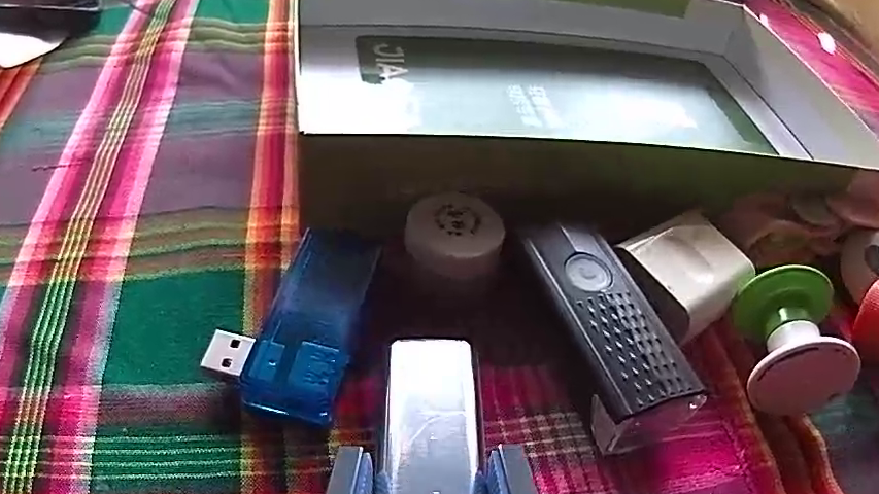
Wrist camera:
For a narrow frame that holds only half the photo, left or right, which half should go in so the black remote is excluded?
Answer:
left
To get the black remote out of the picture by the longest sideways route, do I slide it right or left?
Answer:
left
